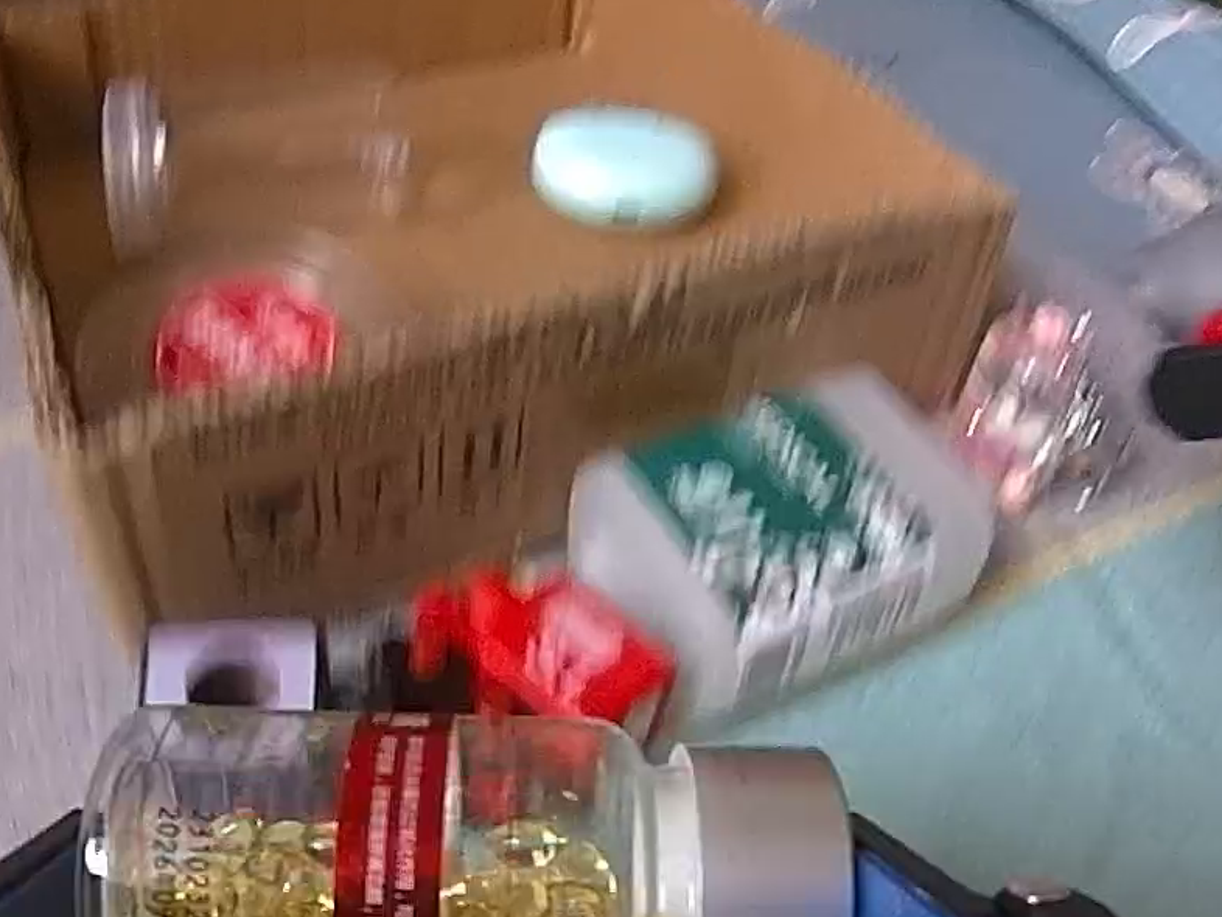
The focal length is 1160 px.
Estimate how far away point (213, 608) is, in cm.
25.2
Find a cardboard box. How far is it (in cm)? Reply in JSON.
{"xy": [849, 240], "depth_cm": 26.2}
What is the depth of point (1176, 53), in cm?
67.7
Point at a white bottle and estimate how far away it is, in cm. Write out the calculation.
Pixel: (796, 535)
Endpoints: (732, 412), (833, 669)
Span in the image = √((833 − 732)² + (669 − 412)²) = 276 px
Physical span ≈ 6.5 cm
Depth = focal length × physical span / span in the image = 1160 × 6.5 / 276 = 27.3 cm
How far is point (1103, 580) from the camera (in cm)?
29.8
